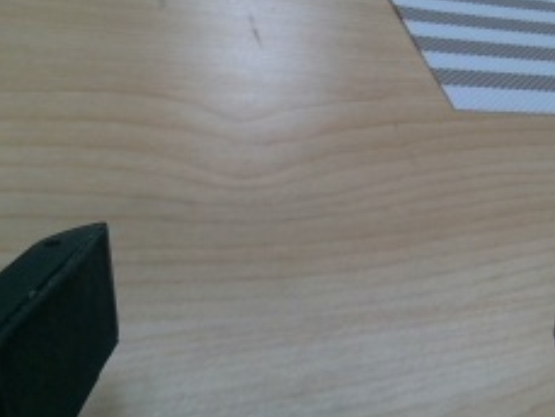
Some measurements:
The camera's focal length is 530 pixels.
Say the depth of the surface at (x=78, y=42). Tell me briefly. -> It's 182 mm away.
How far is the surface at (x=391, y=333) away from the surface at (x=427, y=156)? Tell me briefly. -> 73 mm
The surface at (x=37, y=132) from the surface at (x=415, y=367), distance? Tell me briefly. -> ~123 mm
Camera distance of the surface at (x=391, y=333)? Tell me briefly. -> That's 136 mm.
